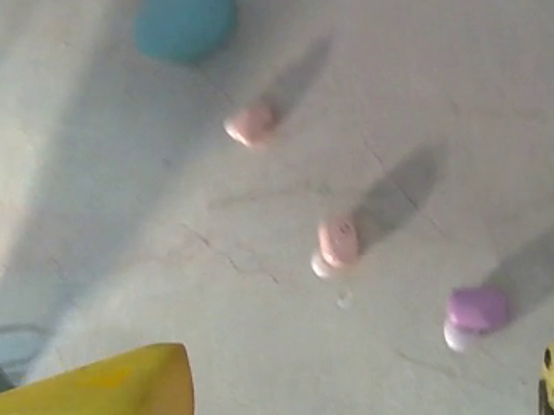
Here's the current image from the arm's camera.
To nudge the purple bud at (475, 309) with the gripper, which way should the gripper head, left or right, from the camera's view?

right

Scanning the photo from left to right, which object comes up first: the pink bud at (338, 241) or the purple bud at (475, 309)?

the pink bud

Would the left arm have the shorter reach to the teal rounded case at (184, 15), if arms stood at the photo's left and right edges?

yes

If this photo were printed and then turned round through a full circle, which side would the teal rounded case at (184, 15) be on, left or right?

left

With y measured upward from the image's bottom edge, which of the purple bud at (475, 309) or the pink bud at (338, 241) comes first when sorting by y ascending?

the purple bud

